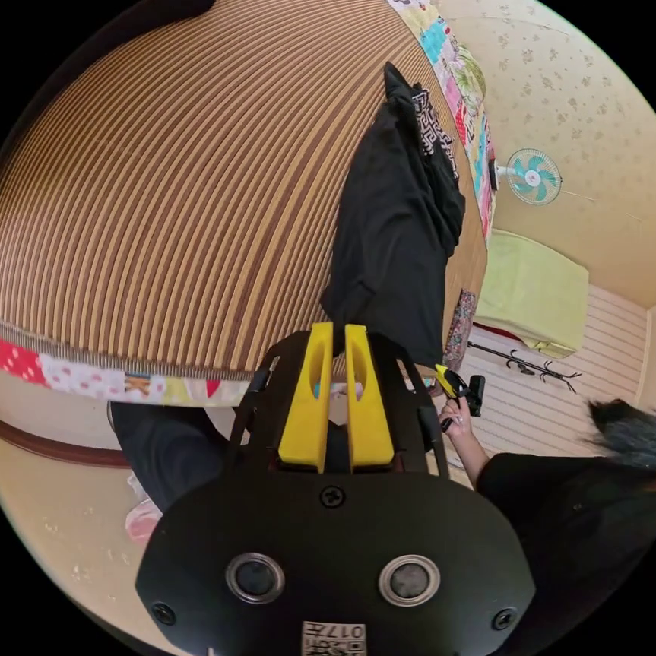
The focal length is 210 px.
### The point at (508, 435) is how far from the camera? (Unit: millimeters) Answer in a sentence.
Along the camera's viewing axis, the point at (508, 435) is 1672 millimeters out.

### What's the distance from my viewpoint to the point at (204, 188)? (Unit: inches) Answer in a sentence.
The point at (204, 188) has a depth from the camera of 5.4 inches.

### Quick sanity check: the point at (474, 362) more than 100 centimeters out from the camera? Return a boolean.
True

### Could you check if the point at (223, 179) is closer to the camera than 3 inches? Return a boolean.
False

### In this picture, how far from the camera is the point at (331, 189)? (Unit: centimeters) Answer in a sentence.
From the lens, the point at (331, 189) is about 21.7 centimeters away.

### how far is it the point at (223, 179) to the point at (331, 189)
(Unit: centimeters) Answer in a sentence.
The 3D distance between the point at (223, 179) and the point at (331, 189) comes to 12.3 centimeters.

